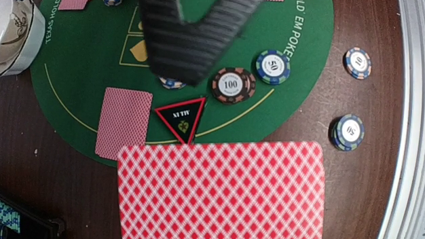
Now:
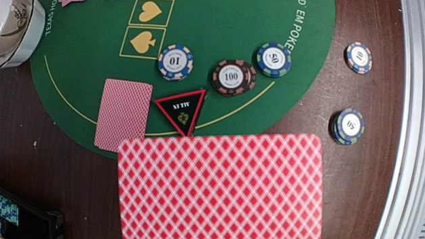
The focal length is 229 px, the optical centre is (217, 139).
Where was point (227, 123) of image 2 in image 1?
[227, 131]
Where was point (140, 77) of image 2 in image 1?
[140, 85]
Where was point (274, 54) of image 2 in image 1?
[273, 61]
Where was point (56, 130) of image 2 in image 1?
[56, 138]
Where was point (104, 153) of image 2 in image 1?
[104, 161]
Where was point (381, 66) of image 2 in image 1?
[380, 71]
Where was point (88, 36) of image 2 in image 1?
[88, 44]
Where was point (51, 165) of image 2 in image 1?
[52, 173]
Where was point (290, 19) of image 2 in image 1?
[289, 26]
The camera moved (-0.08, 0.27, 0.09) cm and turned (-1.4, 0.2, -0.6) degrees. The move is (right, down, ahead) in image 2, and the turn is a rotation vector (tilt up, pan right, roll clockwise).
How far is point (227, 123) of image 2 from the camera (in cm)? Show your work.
Match in image 1: (227, 131)
Lens distortion: small
Without the rotation = (227, 131) rotated by (1.4, -0.2, 0.6) degrees = (226, 125)
Parallax in y = 125 - 123 = 2 px, too small to triangulate
Depth ≈ 25.9 cm
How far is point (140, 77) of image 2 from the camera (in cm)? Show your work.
Match in image 1: (140, 85)
Lens distortion: too large to triangulate
Depth ≈ 26.3 cm
